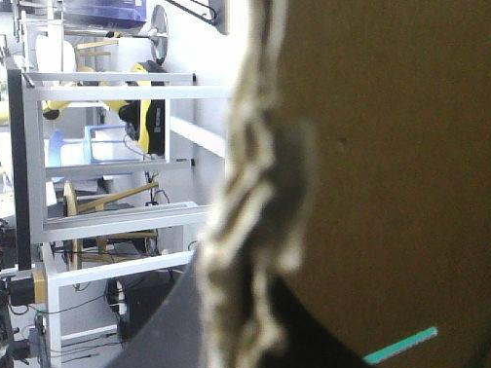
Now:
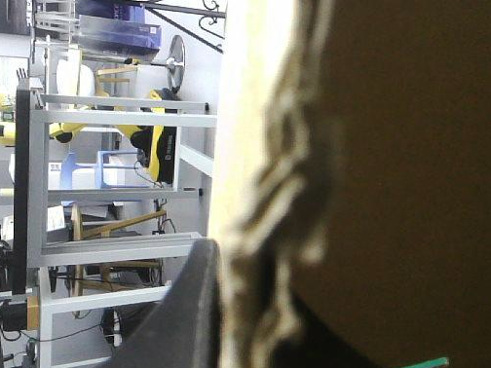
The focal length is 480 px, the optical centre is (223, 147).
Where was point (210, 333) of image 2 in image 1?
on the gripper
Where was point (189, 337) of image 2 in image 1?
on the gripper
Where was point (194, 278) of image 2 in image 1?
on the gripper
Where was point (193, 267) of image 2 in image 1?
on the gripper
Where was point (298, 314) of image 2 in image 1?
on the gripper
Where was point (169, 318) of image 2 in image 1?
on the gripper
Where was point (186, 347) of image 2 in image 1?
on the gripper
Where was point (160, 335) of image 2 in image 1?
on the gripper
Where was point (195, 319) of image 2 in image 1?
on the gripper
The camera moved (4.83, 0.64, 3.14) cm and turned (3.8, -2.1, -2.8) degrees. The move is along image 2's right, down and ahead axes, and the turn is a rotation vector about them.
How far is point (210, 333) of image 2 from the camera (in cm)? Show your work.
Match in image 1: it moves with the camera, so can't triangulate
Estimated depth ~ 7.9 cm
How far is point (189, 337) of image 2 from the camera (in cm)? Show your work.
Match in image 1: it moves with the camera, so can't triangulate
Estimated depth ~ 7.5 cm
